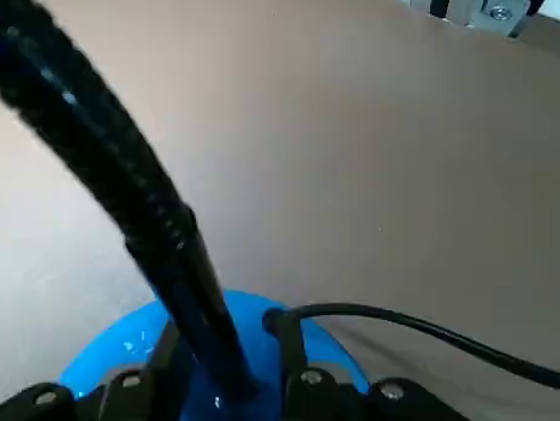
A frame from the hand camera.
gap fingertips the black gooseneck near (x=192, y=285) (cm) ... 8.3
